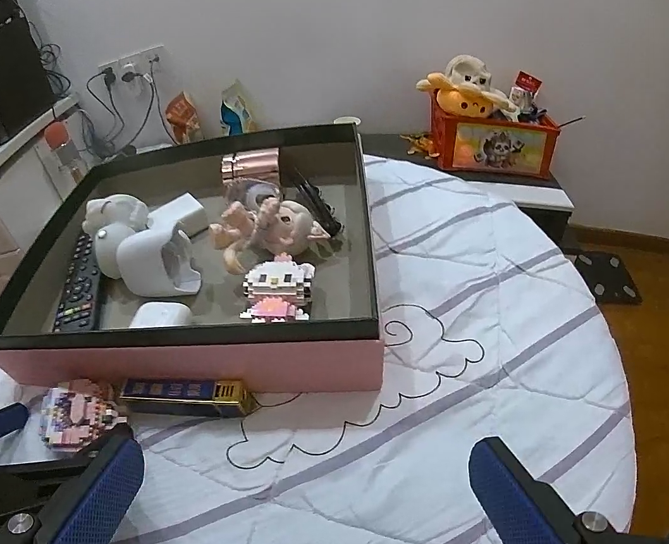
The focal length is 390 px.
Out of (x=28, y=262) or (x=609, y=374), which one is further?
(x=28, y=262)

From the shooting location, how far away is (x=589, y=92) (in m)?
0.980

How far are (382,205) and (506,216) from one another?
0.111m

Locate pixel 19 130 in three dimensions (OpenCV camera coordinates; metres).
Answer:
(-0.915, -0.474, 0.833)

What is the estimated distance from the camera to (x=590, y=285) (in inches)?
46.98

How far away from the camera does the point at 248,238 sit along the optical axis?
0.840 feet

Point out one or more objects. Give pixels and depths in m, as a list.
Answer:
- small block cat (277, 292): 0.238 m
- orange crate (495, 147): 0.925 m
- box (185, 362): 0.197 m
- doll (274, 226): 0.263 m
- pink tube (250, 160): 0.332 m
- bed (375, 498): 0.167 m

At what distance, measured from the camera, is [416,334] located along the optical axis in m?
0.238

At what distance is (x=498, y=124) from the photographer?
2.886 ft

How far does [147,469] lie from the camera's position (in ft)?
0.600

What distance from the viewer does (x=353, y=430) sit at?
19.6 cm

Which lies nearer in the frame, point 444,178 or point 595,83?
point 444,178

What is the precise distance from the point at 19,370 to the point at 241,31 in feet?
3.549

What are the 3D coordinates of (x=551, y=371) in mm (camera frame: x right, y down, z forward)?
(135, 56, 209)

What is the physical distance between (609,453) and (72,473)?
0.959ft

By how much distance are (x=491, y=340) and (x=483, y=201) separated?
0.156m

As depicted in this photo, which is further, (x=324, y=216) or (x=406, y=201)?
(x=406, y=201)

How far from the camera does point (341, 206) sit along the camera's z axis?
34.0 centimetres
